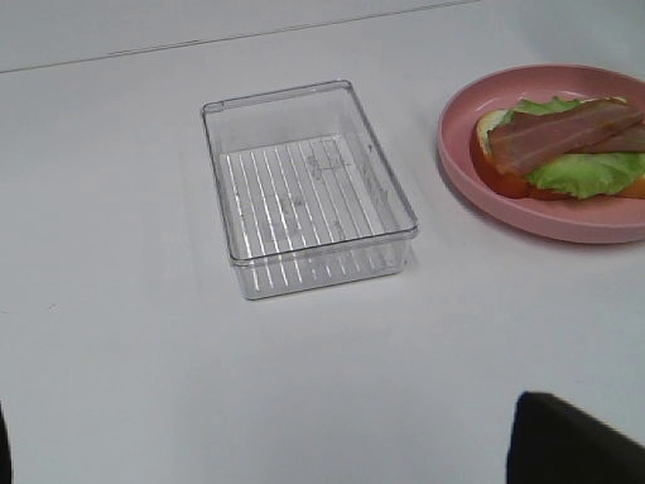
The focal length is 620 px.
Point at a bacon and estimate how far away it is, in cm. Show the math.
Pixel: (529, 142)
Edges: (493, 155), (618, 101)
Apparent size = √((618 - 493)² + (155 - 101)²) = 136 px
Physical size ≈ 11.5 cm
Depth = focal length · physical size / apparent size = 620 · 11.5 / 136 = 52.4 cm
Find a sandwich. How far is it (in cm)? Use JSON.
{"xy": [557, 148], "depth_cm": 49.1}
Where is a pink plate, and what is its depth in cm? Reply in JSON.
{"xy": [602, 220], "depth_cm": 47.5}
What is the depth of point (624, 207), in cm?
48.3
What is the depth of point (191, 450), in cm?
38.7
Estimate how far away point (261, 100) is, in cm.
54.2
